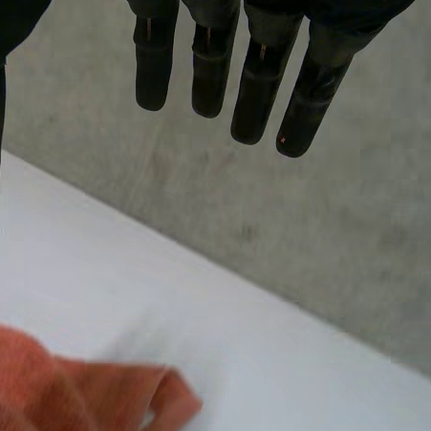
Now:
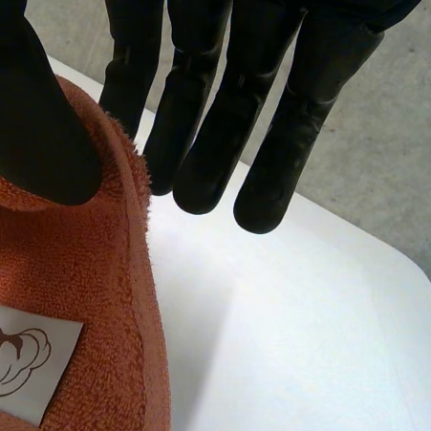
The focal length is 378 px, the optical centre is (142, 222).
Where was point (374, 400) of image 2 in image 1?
out of view
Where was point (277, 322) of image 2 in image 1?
out of view
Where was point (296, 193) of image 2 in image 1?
[364, 343]
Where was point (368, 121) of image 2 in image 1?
out of view
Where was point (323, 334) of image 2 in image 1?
out of view
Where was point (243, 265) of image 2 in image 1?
out of view
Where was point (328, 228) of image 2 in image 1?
[413, 397]
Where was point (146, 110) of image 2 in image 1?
[192, 251]
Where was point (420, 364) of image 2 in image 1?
out of view
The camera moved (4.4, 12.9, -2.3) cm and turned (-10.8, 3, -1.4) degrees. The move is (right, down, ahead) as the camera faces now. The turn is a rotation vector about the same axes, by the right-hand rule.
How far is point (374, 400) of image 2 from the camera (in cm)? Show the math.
Same point in image 1: out of view, so can't triangulate
Depth by eye ≈ 30.0 cm
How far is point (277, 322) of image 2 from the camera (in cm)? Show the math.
Same point in image 1: out of view, so can't triangulate
Depth by eye ≈ 33.9 cm
